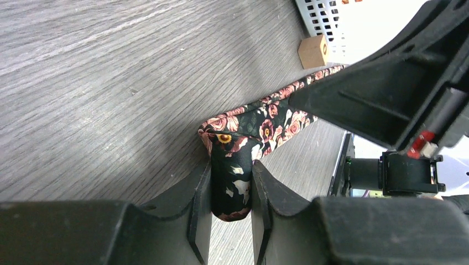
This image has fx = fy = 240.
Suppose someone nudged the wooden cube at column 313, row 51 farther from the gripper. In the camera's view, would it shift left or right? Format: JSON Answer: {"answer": "right"}
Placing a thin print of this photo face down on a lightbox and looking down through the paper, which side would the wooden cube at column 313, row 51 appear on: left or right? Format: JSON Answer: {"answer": "left"}
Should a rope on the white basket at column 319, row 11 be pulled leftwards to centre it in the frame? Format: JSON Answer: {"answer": "yes"}
